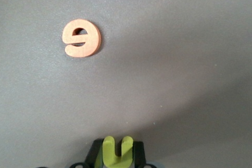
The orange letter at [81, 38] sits 13.7cm from the camera.
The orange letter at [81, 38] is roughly 2.7cm across.
